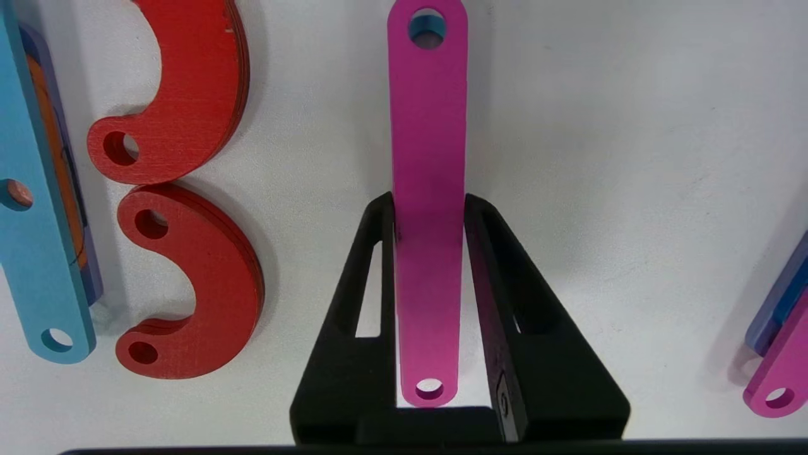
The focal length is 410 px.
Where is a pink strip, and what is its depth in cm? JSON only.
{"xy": [427, 71], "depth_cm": 9.9}
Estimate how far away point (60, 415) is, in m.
0.16
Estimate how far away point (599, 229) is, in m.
0.13
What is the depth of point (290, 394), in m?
0.16
